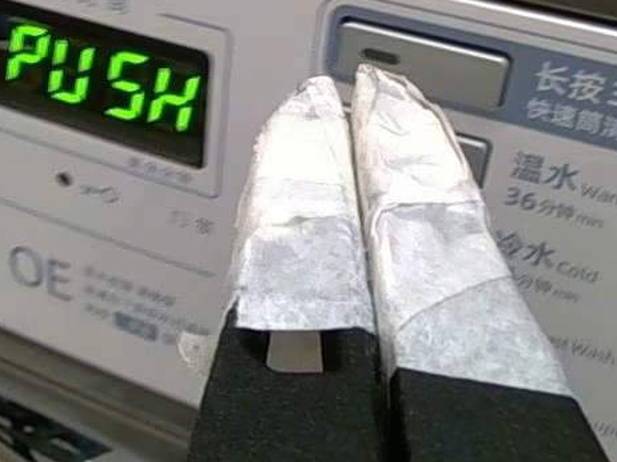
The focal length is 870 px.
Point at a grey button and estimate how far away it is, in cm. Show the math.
Position in the image: (426, 62)
Edge pixels: (335, 47), (504, 86)
Apparent size = √((504 - 335)² + (86 - 47)²) = 173 px
True size ≈ 3.0 cm
Depth = focal length · true size / apparent size = 870 · 3.0 / 173 = 15.1 cm
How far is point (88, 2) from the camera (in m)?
0.167
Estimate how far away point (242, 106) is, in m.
0.163
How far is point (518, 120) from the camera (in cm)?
14.8
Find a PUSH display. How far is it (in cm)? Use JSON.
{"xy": [66, 82], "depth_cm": 17.7}
